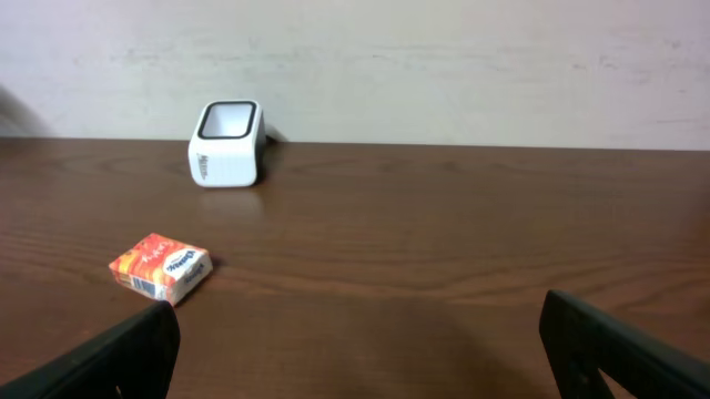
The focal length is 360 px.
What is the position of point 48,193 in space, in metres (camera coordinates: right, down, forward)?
(-0.411, -0.006, 0.482)

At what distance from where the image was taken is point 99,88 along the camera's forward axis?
59.9cm

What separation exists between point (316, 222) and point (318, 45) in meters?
0.279

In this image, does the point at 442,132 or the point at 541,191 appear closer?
the point at 541,191

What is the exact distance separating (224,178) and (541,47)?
18.72 inches

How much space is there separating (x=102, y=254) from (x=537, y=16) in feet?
1.991

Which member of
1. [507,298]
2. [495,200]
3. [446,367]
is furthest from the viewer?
[495,200]

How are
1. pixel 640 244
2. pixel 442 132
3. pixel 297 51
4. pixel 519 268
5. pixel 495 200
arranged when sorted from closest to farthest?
pixel 519 268
pixel 640 244
pixel 495 200
pixel 297 51
pixel 442 132

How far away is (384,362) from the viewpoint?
0.262 metres

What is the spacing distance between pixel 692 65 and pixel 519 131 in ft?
0.767

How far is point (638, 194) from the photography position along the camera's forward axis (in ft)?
1.482

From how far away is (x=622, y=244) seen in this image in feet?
1.214

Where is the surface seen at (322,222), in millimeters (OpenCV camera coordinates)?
(-34, 28, 415)

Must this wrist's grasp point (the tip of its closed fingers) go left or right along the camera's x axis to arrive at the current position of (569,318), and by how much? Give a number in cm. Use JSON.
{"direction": "right", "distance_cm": 5.0}

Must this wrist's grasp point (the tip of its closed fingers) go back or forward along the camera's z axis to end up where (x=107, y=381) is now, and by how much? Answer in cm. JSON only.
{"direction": "back", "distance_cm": 2.8}

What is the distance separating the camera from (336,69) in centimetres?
54.6

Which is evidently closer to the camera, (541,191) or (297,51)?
(541,191)

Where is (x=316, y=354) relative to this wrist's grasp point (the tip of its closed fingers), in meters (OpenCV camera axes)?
(-0.026, 0.082, 0.174)

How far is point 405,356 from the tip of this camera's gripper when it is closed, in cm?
19.4

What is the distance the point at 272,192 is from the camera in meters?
0.474

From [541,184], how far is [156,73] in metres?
0.605

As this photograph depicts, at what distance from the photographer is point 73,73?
0.590 meters

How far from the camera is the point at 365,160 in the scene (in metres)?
0.550

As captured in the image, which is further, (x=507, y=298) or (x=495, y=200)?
(x=495, y=200)

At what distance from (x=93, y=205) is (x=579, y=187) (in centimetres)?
62.8

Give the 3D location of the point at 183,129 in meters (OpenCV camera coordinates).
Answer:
(-0.293, -0.120, 0.624)

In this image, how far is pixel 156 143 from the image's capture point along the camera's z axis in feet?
2.036
